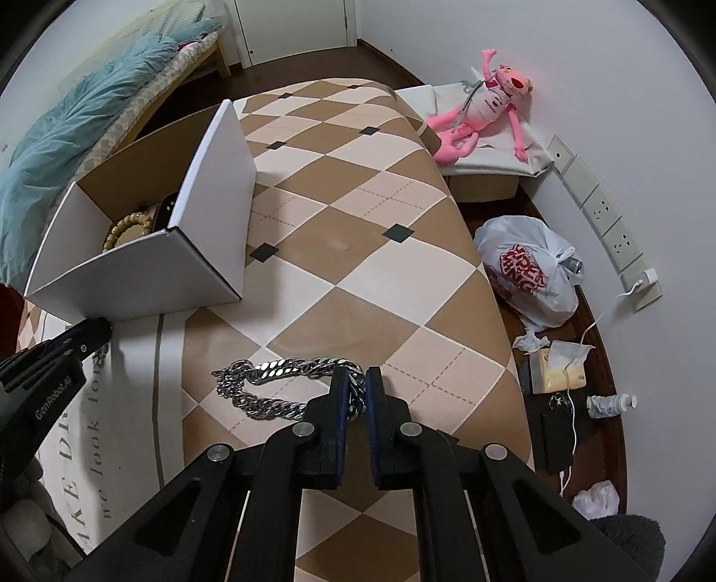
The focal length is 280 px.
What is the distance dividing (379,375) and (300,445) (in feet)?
0.169

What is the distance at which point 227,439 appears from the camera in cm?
12.1

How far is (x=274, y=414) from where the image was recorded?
0.413 ft

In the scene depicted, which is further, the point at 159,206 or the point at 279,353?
the point at 159,206

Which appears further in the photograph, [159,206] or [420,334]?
[159,206]

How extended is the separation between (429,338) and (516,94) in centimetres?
70.5

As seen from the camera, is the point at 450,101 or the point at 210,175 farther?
the point at 450,101

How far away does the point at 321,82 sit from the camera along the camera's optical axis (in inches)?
10.48

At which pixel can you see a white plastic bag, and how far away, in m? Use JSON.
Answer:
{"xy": [528, 273], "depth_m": 0.448}

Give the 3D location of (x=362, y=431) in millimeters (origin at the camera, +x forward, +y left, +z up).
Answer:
(121, -3, -60)

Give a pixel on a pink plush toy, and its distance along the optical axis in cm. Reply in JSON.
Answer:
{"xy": [475, 112], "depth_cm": 54.5}

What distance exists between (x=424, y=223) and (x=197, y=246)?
5.11 inches

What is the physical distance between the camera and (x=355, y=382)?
127mm

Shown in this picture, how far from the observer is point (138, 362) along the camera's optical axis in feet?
0.454

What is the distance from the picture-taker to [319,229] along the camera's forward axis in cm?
16.8

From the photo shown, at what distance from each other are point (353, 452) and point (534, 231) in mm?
616

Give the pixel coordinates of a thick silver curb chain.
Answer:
(278,385)

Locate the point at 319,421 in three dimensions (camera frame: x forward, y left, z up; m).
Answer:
(0.085, 0.012, -0.038)

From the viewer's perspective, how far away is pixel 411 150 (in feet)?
0.640

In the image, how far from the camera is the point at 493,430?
0.379 feet
